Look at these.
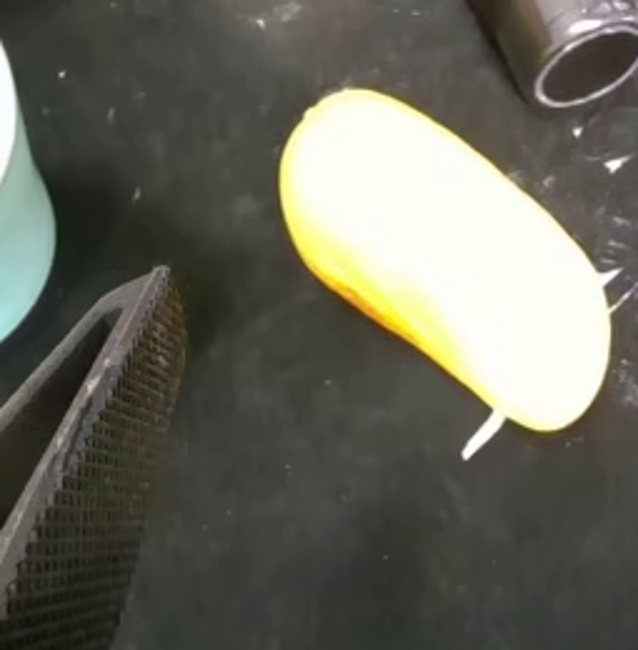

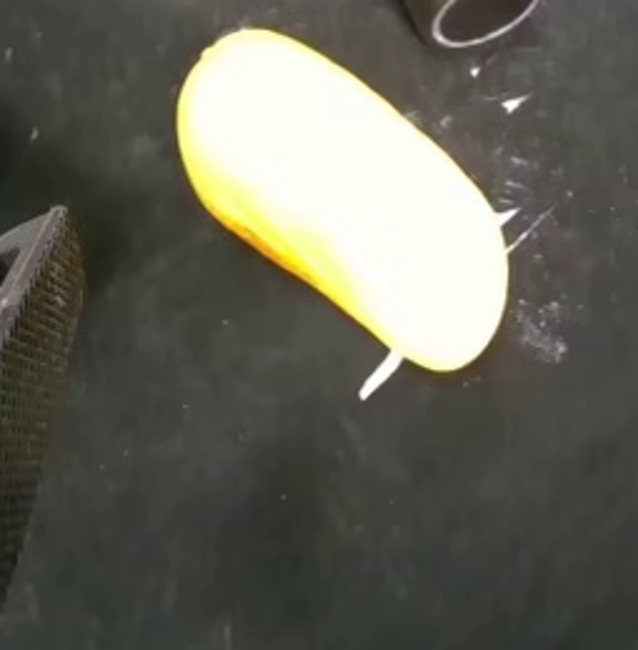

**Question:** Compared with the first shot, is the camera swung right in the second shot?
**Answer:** Yes.

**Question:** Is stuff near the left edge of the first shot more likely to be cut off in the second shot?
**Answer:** Yes.

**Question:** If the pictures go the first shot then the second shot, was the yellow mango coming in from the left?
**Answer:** No.

